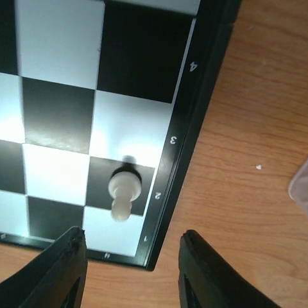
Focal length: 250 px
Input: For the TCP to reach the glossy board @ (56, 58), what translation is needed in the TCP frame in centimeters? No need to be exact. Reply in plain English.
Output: About 3 centimetres to the left, 6 centimetres up and 3 centimetres forward.
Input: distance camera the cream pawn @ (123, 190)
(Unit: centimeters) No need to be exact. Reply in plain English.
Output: It's about 12 centimetres away.
